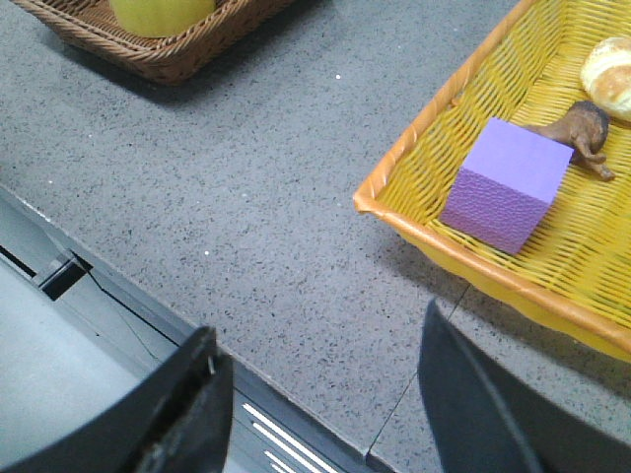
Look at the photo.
Query: The purple block seen at (509, 177) stays put; if you carried the bread roll there, would you move it right or left across the image?
Result: left
Query: Which side of the image should the yellow basket seen at (568, 280) move toward to become horizontally centred?
Result: left
